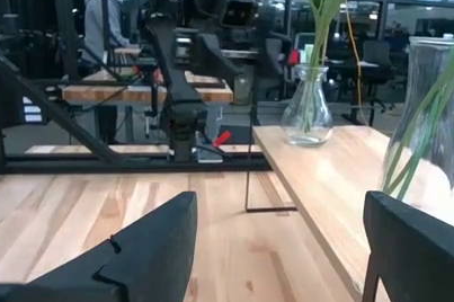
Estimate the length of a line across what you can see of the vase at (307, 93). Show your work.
Actual size ≈ 10.3 cm
Opposite edges: (307, 65), (307, 145)
Size in the image = 145 - 65 = 80 px
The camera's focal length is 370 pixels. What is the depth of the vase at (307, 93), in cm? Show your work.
Distance from the camera = focal length * actual size / size in the image = 370 * 10.3 / 80 = 47.6 cm
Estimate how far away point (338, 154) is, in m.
0.455
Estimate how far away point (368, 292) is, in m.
0.199
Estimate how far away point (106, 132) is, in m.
1.777
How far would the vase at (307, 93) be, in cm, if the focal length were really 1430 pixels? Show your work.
Distance from the camera = focal length * actual size / size in the image = 1430 * 10.3 / 80 = 184.1 cm
